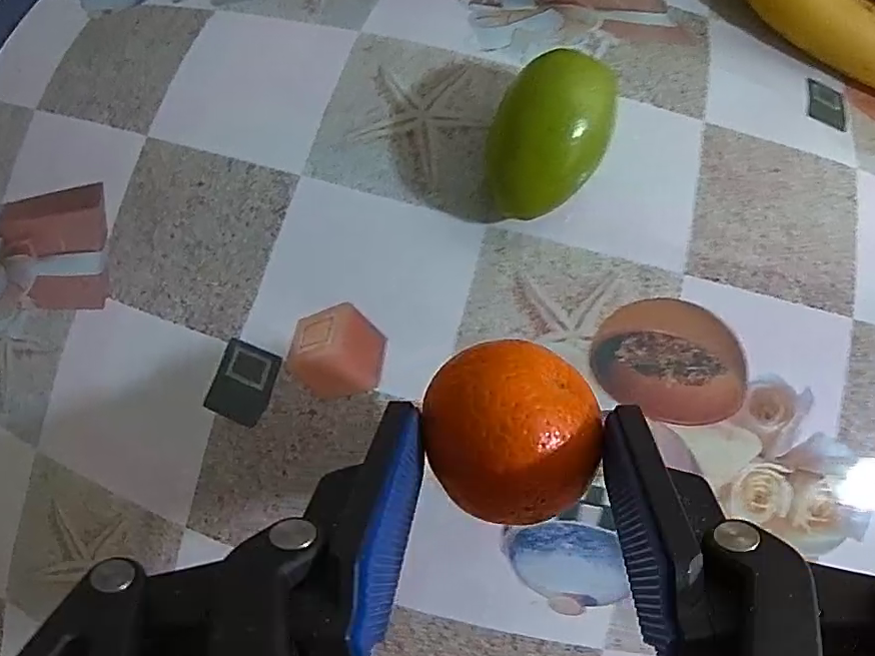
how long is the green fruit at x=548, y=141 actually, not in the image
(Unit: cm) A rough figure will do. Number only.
6

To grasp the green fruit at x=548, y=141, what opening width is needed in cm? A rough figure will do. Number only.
3

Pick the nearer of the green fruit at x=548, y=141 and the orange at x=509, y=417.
orange

